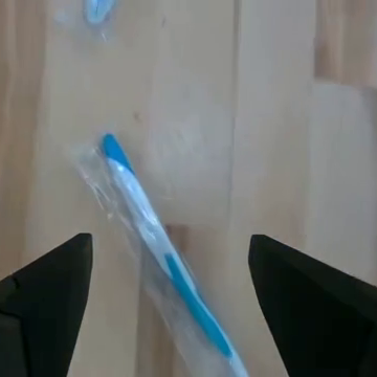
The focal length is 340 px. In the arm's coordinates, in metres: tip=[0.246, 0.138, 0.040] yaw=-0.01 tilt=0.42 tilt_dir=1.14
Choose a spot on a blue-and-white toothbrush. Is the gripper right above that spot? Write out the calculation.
Blue-and-white toothbrush: pixel (155, 246)
Spot straight below the gripper: (142, 230)
Error right in the image ≈ 0.006 m
Error up in the image ≈ -0.008 m
Image right, in the arm's axes = (cos(yaw), sin(yaw)) = (cos(-0.01), sin(-0.01)) = (1.000, -0.010)
Image up, in the arm's axes = (-sin(yaw), cos(yaw)) = (0.010, 1.000)
Move = error right × image right + error up × image up = 0.006 × (1.000, -0.010) + (-0.008) × (0.010, 1.000) = (0.006, -0.008) m
New position = tip + move = (0.246, 0.138) + (0.006, -0.008) = (0.252, 0.130) m
Distance to move = √(0.006² + (-0.008)²) = 0.010 m
Lined up (within 0.02 m)? 0.010 < 0.02, so yes
